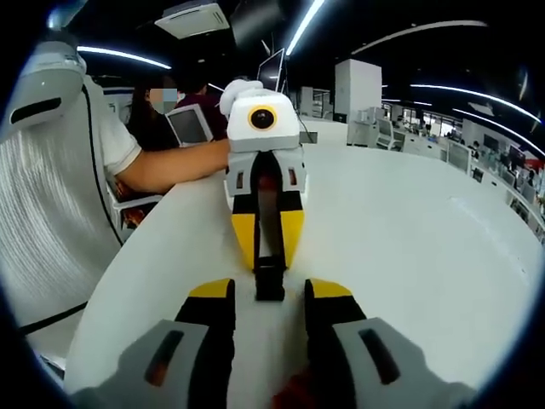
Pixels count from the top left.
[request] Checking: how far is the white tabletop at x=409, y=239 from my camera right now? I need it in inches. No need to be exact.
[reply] Approx. 6 in.
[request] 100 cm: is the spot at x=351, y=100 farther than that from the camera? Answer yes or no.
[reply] Yes.
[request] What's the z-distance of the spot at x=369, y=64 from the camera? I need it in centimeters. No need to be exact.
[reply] Approx. 301 cm.
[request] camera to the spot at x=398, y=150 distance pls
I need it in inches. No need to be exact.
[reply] Approx. 95 in.
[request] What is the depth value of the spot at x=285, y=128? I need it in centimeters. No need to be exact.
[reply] Approx. 17 cm.
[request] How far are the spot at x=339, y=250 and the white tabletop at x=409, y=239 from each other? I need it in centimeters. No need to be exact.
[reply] Approx. 10 cm.
